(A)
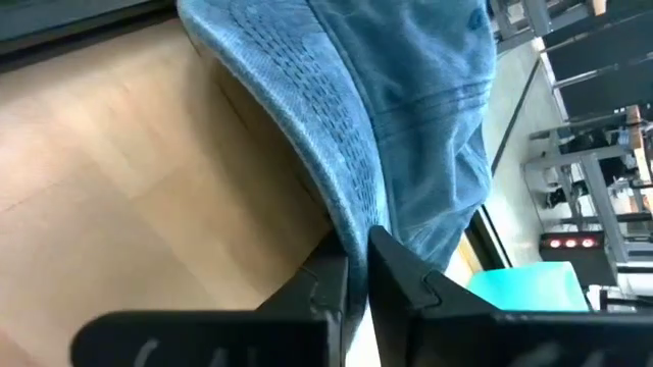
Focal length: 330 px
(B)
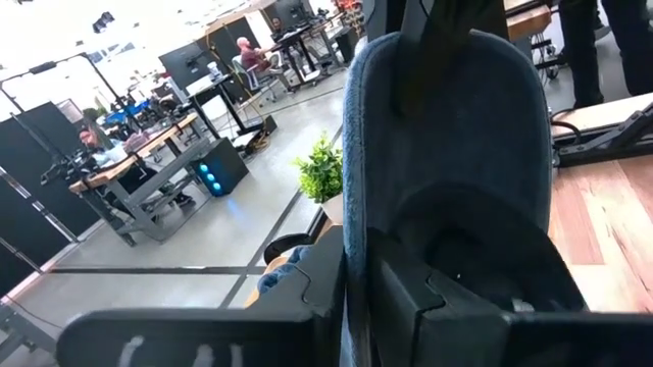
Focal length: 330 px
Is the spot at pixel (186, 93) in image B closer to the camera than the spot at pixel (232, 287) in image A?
no

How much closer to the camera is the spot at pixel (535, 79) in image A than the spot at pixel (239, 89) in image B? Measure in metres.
1.65

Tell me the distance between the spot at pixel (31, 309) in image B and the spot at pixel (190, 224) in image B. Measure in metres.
1.74

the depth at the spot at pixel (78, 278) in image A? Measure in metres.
0.10

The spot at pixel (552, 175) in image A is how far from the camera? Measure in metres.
3.33

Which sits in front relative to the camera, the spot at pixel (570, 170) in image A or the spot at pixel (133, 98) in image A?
spot at pixel (133, 98) in image A

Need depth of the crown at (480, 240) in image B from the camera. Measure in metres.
0.14

